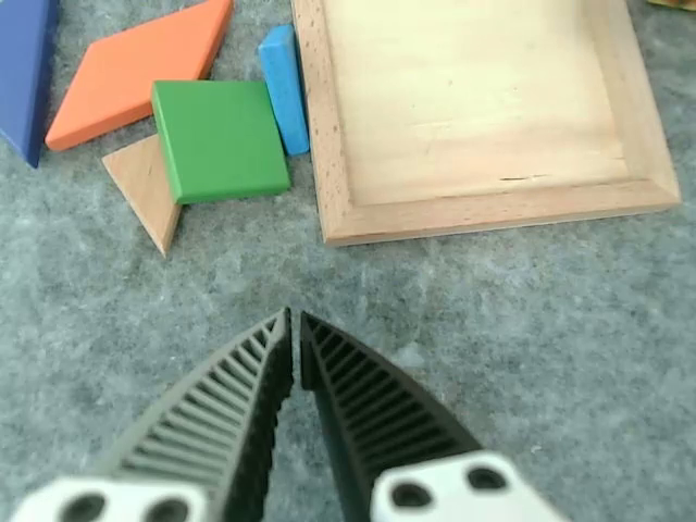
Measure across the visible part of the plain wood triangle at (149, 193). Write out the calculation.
Actual size ≈ 3.3 cm
Endpoints: (129, 146), (170, 241)
Apparent size = √((170 - 129)² + (241 - 146)²) = 103 px
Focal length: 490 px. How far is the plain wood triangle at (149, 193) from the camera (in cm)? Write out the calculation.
Depth = focal length · actual size / apparent size = 490 · 3.3 / 103 = 15.7 cm
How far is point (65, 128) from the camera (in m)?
0.151
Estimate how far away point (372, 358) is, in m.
0.109
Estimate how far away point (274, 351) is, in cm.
11.1
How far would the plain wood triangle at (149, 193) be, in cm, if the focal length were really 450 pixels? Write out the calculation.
Depth = focal length · actual size / apparent size = 450 · 3.3 / 103 = 14.4 cm
